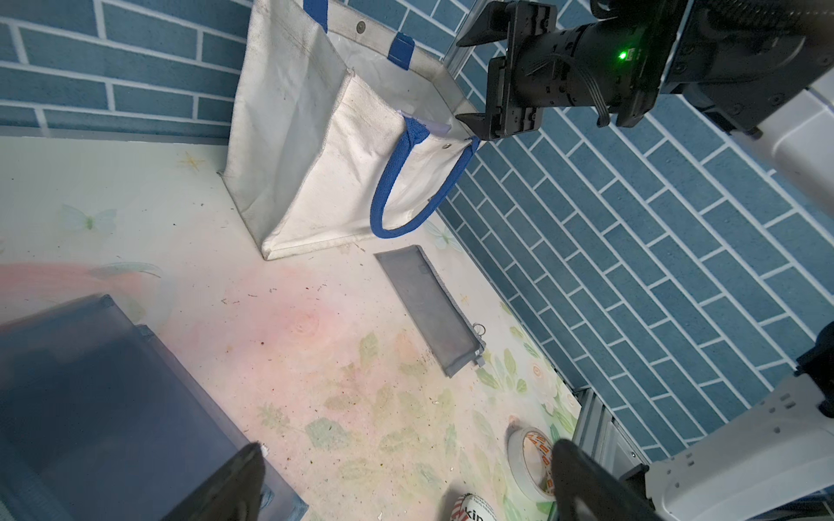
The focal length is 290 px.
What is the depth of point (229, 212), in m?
0.39
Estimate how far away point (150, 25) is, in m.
0.33
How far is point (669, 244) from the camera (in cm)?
52.9
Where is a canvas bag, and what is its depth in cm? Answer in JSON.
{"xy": [331, 158], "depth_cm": 31.5}
